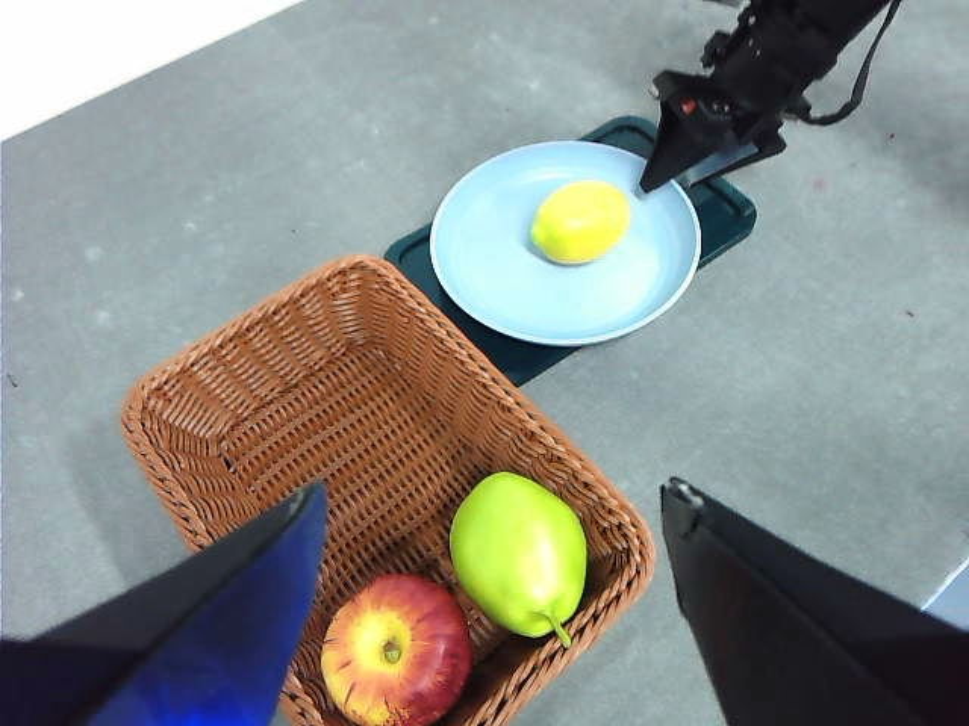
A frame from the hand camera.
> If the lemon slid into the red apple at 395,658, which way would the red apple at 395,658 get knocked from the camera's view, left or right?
Left.
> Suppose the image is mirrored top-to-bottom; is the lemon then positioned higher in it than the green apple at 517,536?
No.
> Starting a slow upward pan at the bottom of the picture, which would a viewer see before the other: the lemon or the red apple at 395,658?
The red apple.
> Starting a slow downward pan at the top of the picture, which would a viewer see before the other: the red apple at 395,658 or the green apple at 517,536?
The green apple.
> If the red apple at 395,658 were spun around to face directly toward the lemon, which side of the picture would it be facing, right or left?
Right.
